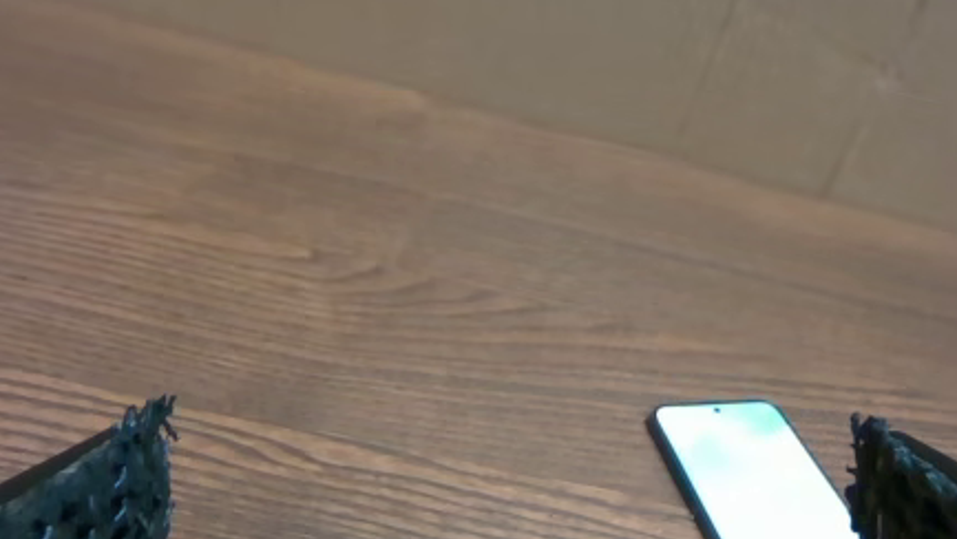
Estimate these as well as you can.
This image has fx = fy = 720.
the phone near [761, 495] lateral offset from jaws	10.8 centimeters to the right.
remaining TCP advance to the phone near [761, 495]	15.8 centimeters.
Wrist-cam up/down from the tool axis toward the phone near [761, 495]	Down.
